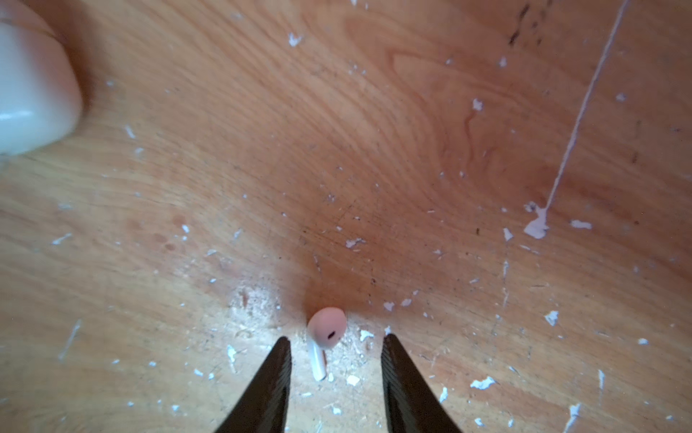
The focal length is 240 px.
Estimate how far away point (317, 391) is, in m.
0.12
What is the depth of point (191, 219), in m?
0.10
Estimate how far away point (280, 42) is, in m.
0.10
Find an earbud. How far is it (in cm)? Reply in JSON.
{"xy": [328, 322], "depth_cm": 10.5}
